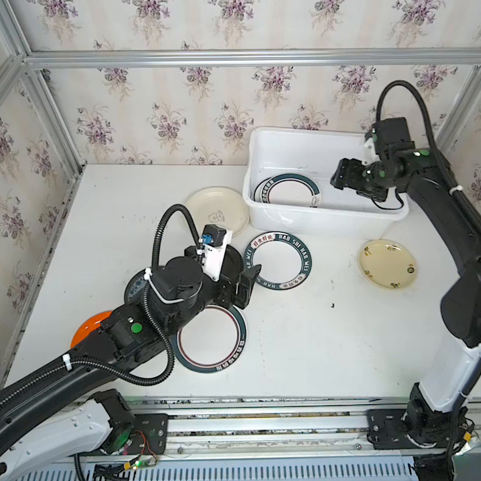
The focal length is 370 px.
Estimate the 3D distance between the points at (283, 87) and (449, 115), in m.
0.524
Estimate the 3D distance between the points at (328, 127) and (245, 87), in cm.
30.2
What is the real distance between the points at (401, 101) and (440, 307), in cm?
76.1
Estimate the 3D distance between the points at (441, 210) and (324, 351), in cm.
46.0
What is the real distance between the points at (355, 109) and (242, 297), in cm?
75.9
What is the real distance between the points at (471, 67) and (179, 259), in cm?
98.0
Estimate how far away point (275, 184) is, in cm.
116.3
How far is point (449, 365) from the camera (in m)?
0.581
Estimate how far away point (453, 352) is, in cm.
56.2
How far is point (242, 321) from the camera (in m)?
0.882
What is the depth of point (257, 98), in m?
1.129
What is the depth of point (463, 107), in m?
1.092
